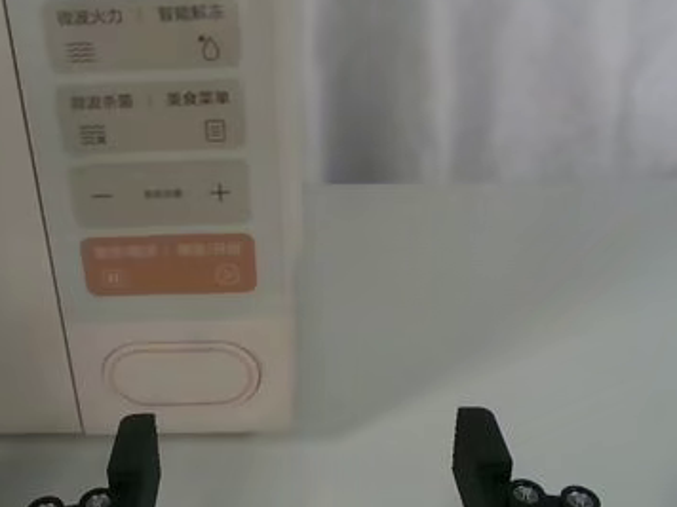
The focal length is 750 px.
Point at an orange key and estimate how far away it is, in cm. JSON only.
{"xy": [168, 266], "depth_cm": 25.4}
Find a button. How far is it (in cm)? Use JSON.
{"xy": [179, 373], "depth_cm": 27.3}
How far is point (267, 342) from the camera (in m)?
0.267
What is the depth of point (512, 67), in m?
0.563
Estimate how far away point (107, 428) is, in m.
0.285
